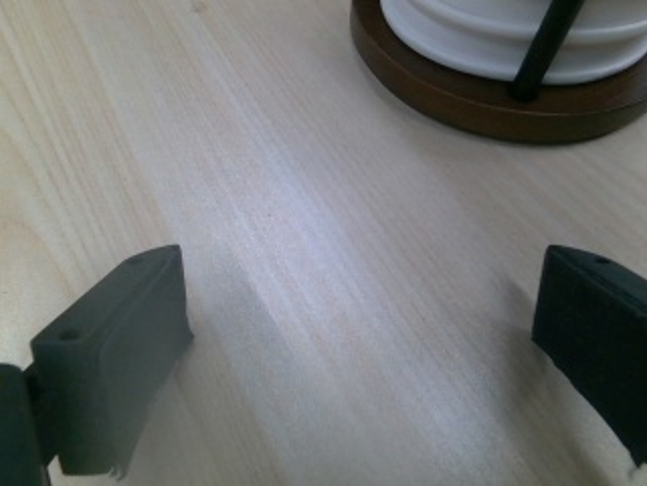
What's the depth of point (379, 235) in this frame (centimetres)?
About 11.6 centimetres.
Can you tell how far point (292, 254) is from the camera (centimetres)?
About 11.3 centimetres.
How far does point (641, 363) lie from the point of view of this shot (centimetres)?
About 6.5 centimetres.
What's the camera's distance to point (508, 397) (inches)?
About 3.8 inches.
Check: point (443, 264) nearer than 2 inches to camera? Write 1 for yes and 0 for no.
0
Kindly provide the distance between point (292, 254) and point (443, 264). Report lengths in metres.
About 0.039 metres.
